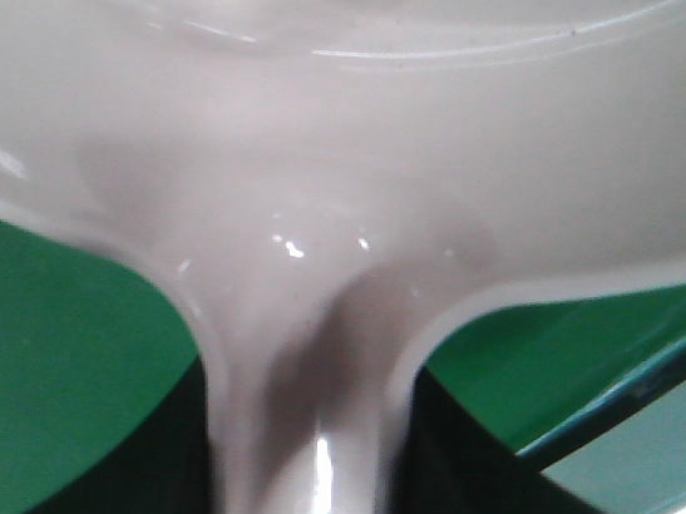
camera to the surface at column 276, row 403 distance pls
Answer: 10.3 cm
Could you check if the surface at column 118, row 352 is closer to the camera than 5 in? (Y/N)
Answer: N
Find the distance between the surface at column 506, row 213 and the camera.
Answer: 11.5 cm
